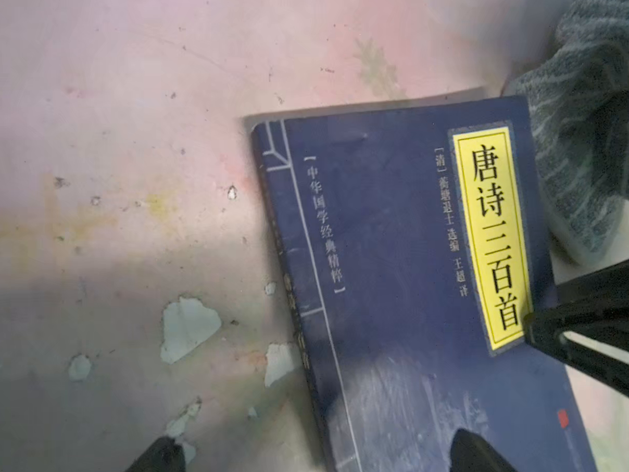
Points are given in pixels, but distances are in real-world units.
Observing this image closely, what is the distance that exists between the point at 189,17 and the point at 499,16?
167mm

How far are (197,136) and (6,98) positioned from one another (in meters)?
0.053

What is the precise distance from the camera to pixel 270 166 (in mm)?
122

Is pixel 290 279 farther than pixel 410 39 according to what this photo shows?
No

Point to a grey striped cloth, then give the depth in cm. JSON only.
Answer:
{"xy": [611, 122], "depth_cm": 18.7}

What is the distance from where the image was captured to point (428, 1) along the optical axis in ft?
0.573

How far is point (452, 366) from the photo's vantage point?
0.139m

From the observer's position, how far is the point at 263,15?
0.138 metres

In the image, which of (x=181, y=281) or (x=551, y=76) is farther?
(x=551, y=76)

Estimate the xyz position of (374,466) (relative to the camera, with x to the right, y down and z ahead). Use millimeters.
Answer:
(21, 77, 124)

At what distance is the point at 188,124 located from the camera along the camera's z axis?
0.122 metres

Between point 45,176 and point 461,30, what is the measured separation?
0.192 metres

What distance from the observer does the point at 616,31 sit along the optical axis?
0.521ft

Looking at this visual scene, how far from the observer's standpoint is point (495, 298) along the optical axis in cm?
15.0

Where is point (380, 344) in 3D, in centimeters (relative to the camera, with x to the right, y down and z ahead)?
(2.4, 3.8, 12.9)

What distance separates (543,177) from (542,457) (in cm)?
12.4

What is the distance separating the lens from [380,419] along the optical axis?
12.6 centimetres

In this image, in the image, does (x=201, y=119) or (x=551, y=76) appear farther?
(x=551, y=76)
